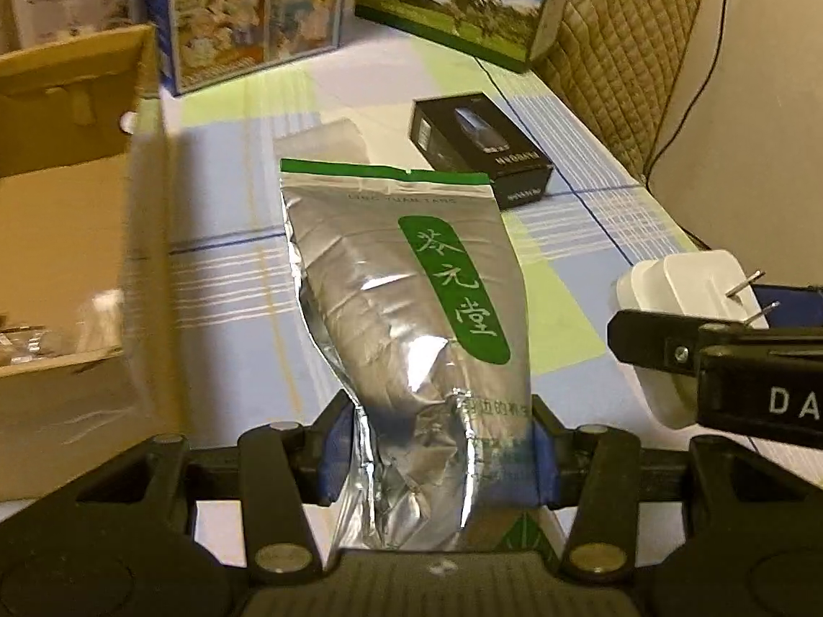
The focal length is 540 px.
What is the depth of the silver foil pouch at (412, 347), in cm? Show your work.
Actual size ≈ 5.4 cm
Edges: (327, 360), (525, 330)
Size in the image = √((525 − 327)² + (360 − 330)²) = 200 px
Depth = focal length × actual size / size in the image = 540 × 5.4 / 200 = 14.6 cm
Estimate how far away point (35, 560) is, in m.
0.047
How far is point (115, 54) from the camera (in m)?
0.367
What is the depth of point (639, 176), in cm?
112.4
